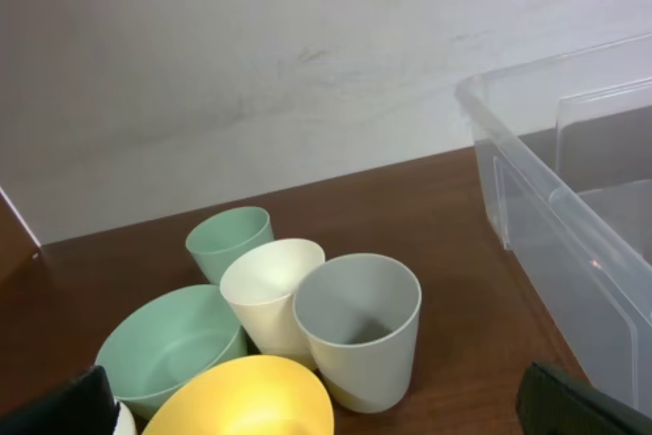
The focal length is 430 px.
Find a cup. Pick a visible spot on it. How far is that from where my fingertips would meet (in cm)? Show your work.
Where the fingertips would meet: pixel (316, 387), depth ≈ 9.5 cm
Cup: pixel (359, 295), depth ≈ 29.0 cm
Ahead = object depth − fingertip depth = 29.0 − 9.5 = 19.5 cm
Right of the fingertips ≈ 2.7 cm
Down from the fingertips ≈ 0.6 cm
Distance = √(ahead² + right² + down²) = √(19.5² + 2.7² + 0.6²) = 19.7 cm
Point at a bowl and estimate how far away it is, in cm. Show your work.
Pixel: (245, 421)
Edges: (157, 413), (331, 413)
Span in the image = 331 − 157 = 174 px
Real span ≈ 10.8 cm
Depth = focal length × real span / span in the image = 430 × 10.8 / 174 = 26.7 cm
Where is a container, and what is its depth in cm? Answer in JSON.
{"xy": [605, 122], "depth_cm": 40.6}
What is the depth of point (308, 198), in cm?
59.2
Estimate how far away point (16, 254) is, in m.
0.665
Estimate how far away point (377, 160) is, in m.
0.612
